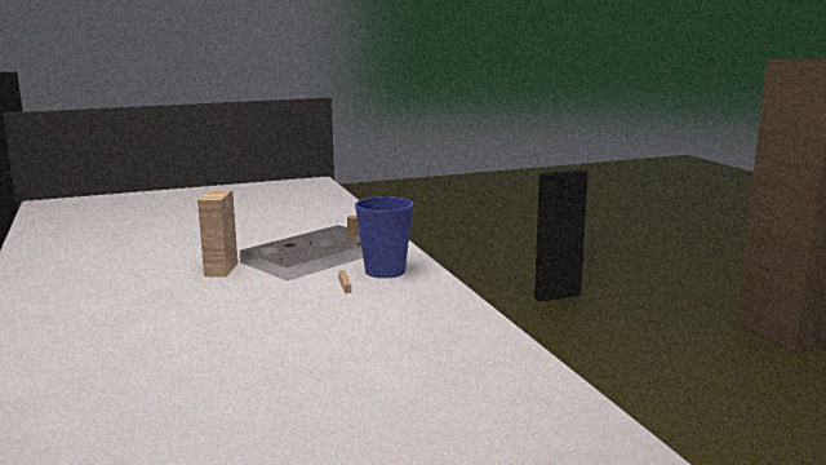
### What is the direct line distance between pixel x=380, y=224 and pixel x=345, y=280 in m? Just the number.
0.09

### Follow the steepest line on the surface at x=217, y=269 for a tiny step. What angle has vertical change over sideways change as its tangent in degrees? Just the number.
90

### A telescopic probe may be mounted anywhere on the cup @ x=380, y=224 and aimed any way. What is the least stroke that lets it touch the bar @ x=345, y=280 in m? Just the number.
0.03

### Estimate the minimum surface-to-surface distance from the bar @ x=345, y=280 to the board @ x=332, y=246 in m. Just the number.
0.04

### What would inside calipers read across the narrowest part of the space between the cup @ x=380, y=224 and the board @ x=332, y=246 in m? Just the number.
0.04

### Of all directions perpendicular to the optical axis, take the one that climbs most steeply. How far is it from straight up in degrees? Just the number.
16

